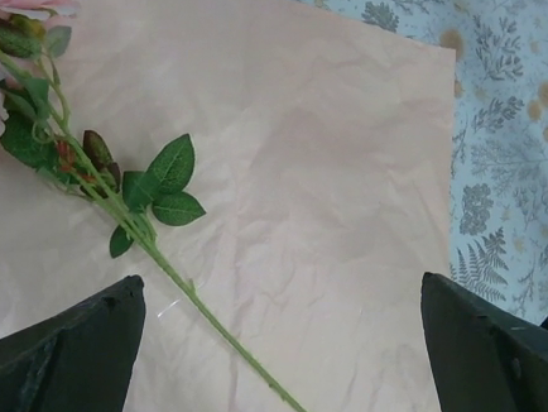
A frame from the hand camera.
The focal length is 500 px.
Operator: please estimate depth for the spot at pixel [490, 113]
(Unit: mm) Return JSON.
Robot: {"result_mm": 609}
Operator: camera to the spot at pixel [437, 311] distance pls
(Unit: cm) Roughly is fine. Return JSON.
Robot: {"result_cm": 13}
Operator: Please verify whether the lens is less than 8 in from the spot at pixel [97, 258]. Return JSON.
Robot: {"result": false}
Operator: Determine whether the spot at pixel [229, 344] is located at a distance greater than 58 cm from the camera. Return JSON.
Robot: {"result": false}
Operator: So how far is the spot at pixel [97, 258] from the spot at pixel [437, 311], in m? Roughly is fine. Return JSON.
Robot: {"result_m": 0.31}
